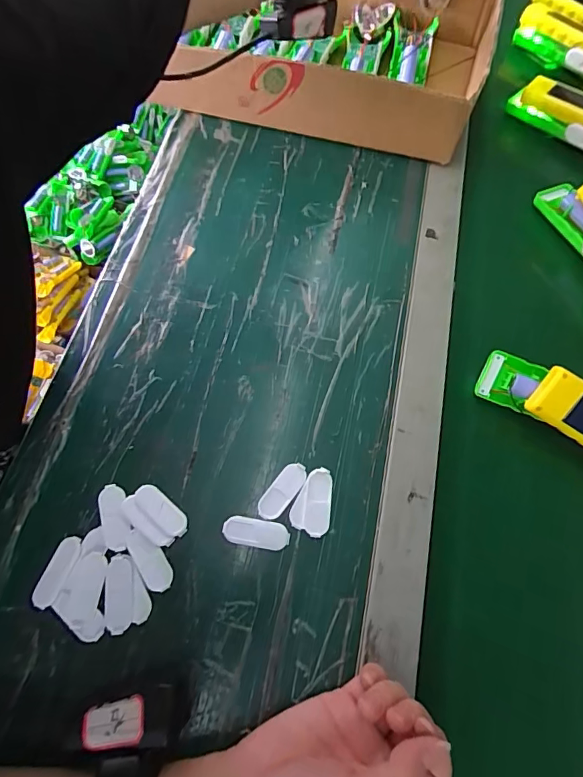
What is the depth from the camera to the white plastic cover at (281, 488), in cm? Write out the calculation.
Edges: (303, 465), (262, 518)
Real span across the line of sight: about 5.3 cm
Span in pixels = sqrt((303 - 262)^2 + (518 - 465)^2) = 67 px
Focal length: about 440 px
Depth = focal length * real span / span in pixels = 440 * 5.3 / 67 = 34.8 cm
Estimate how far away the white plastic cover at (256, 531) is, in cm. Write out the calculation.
Edges: (222, 527), (289, 539)
Real span across the line of sight: about 5.2 cm
Span in pixels = sqrt((289 - 222)^2 + (539 - 527)^2) = 68 px
Depth = focal length * real span / span in pixels = 440 * 5.2 / 68 = 33.6 cm
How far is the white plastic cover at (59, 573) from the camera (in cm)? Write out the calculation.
Edges: (77, 536), (37, 609)
Real span across the line of sight: about 6.2 cm
Span in pixels = sqrt((77 - 37)^2 + (609 - 536)^2) = 83 px
Depth = focal length * real span / span in pixels = 440 * 6.2 / 83 = 32.9 cm
